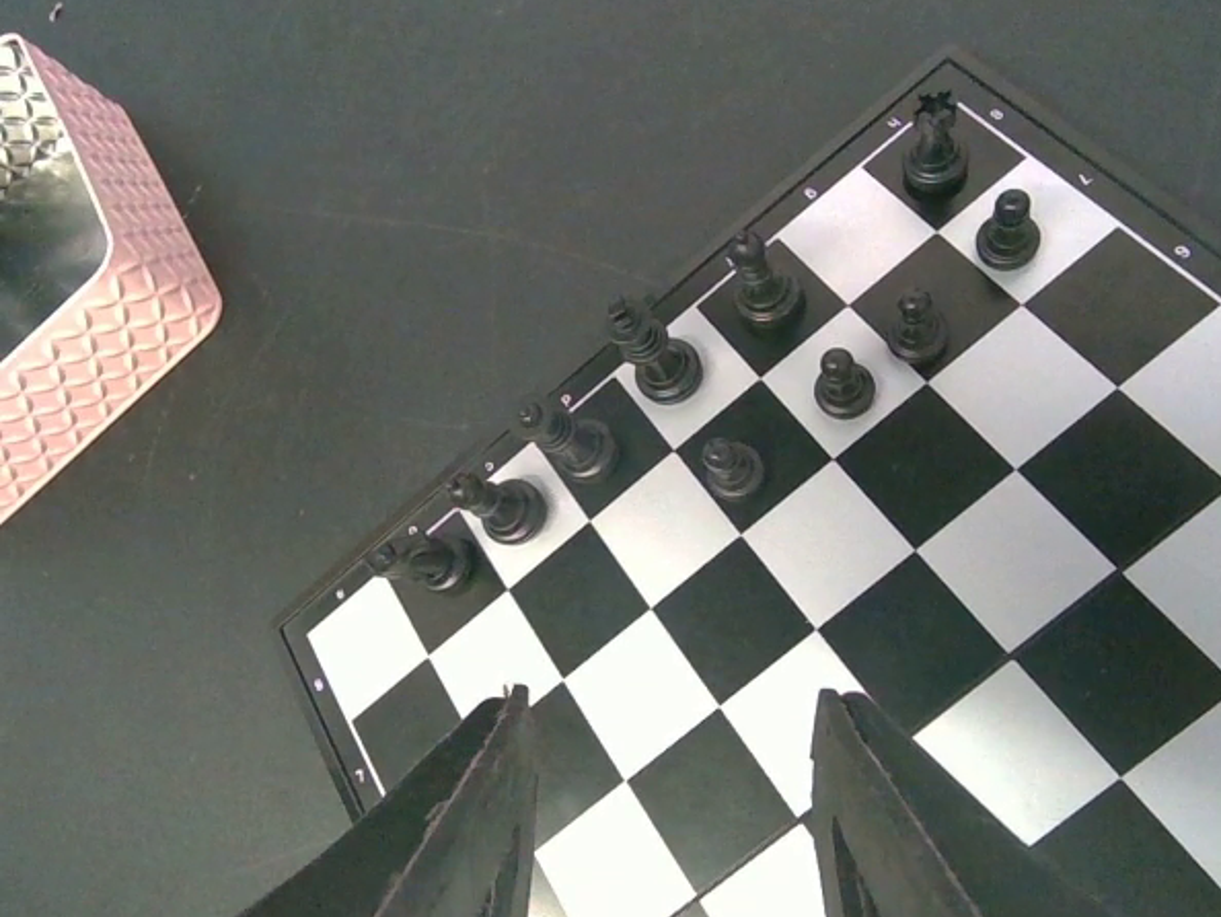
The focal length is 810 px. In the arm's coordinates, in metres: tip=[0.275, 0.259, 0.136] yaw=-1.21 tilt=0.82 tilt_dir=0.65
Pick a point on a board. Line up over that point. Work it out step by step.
Board: at (1049, 549)
Where the gripper would land: (807, 734)
Gap right in the image ≈ 0.060 m
Gap up in the image ≈ 0.040 m
Image right, in the arm's axes = (cos(yaw), sin(yaw)) = (cos(-1.21), sin(-1.21)) = (0.353, -0.936)
Image up, in the arm's axes = (-sin(yaw), cos(yaw)) = (0.936, 0.353)
Move = gap right × image right + gap up × image up = 0.060 × (0.353, -0.936) + 0.040 × (0.936, 0.353) = (0.059, -0.042) m
New position = tip + move = (0.275, 0.259) + (0.059, -0.042) = (0.334, 0.217) m
Distance to move = √(0.059² + (-0.042)²) = 0.072 m
Already lined up (within 0.02 m)? 0.072 ≥ 0.02, so no
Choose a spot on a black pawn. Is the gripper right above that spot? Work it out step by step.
Black pawn: at (1012, 235)
Where the gripper would land: (807, 734)
Gap right in the image ≈ 0.061 m
Gap up in the image ≈ 0.120 m
Image right, in the arm's axes = (cos(yaw), sin(yaw)) = (cos(-1.21), sin(-1.21)) = (0.353, -0.936)
Image up, in the arm's axes = (-sin(yaw), cos(yaw)) = (0.936, 0.353)
Move = gap right × image right + gap up × image up = 0.061 × (0.353, -0.936) + 0.120 × (0.936, 0.353) = (0.134, -0.015) m
New position = tip + move = (0.275, 0.259) + (0.134, -0.015) = (0.409, 0.244) m
Distance to move = √(0.134² + (-0.015)²) = 0.135 m
Lined up (within 0.02 m)? 0.135 ≥ 0.02, so no
